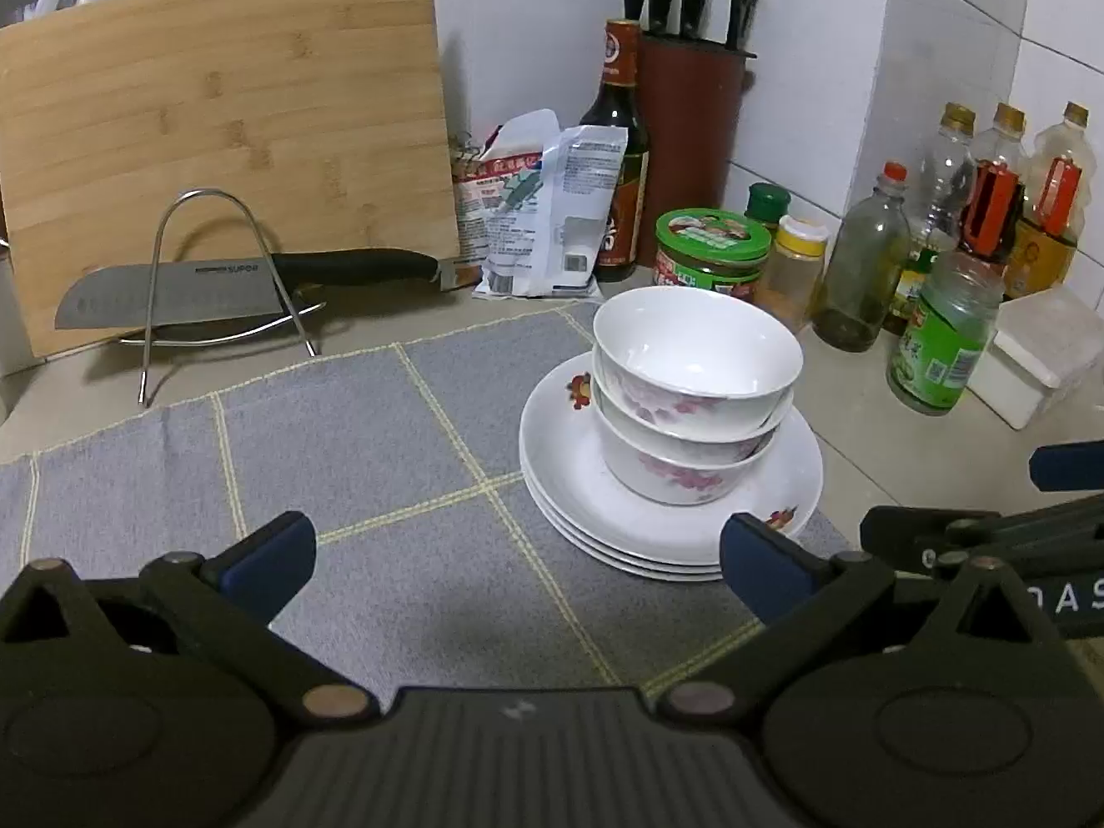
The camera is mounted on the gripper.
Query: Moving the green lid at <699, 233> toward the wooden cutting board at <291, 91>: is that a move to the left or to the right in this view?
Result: left
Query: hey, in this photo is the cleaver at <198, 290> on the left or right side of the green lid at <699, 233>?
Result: left
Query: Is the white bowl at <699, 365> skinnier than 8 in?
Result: yes
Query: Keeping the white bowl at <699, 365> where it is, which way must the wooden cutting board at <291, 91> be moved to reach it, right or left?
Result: right
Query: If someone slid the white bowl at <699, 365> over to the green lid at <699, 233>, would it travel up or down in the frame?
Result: up
